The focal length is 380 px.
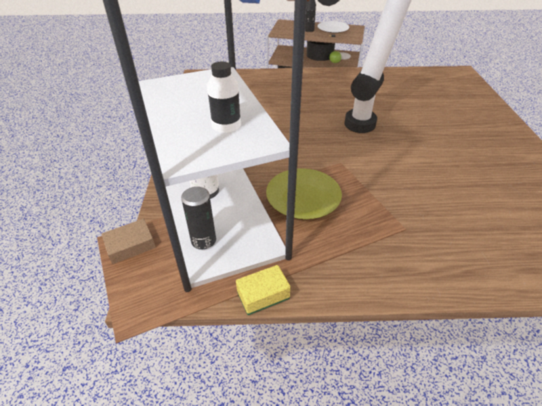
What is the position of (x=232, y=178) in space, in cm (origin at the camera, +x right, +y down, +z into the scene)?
(-9.6, -6.2, 95.2)

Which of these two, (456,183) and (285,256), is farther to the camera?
(456,183)

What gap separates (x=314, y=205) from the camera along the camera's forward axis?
35.22 inches

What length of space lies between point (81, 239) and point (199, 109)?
1685mm

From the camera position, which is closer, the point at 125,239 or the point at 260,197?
the point at 125,239

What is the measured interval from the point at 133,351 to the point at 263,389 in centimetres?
57.2

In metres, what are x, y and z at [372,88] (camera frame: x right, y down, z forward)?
(0.273, -0.307, 1.026)

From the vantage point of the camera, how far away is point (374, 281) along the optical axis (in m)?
0.748

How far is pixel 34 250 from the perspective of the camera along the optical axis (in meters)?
2.016

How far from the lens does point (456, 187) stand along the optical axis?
94.9 cm

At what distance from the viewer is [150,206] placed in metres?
0.902

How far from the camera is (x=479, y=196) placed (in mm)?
925

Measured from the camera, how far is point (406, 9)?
896 mm

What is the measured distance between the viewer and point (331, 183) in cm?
92.9

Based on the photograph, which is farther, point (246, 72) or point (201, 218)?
point (246, 72)

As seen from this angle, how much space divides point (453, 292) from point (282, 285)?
33.1 cm

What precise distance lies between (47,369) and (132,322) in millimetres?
1199
